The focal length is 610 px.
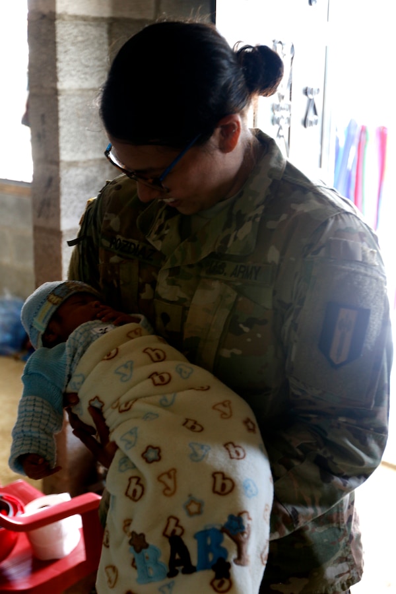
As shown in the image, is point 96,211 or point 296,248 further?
point 96,211

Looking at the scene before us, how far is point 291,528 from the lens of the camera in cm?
109

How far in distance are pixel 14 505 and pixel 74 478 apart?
0.48 m

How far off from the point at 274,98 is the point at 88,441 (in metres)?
1.69

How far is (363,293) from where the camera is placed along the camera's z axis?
1.03 meters

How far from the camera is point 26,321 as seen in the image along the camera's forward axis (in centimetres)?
155

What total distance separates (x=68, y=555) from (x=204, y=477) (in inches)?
50.4

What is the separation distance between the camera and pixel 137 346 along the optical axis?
1.26 m

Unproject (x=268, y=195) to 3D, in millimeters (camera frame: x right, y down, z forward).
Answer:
(135, -196, 1182)

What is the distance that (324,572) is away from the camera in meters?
1.19

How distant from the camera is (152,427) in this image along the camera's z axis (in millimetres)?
1095

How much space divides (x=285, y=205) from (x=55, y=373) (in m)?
0.63

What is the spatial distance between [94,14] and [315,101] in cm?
101

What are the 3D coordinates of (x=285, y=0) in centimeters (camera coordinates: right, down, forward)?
(35, -118, 244)

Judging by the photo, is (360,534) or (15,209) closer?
(360,534)

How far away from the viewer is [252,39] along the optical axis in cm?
235

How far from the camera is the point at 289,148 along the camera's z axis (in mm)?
2639

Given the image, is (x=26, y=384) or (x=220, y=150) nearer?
(x=220, y=150)

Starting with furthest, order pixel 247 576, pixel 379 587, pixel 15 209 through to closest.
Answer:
pixel 15 209 → pixel 379 587 → pixel 247 576

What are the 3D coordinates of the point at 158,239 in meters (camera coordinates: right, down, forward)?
(-0.08, -0.12, 1.31)

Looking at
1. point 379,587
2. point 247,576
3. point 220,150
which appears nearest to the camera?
point 247,576

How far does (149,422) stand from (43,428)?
358 millimetres

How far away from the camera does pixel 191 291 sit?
1.25 metres
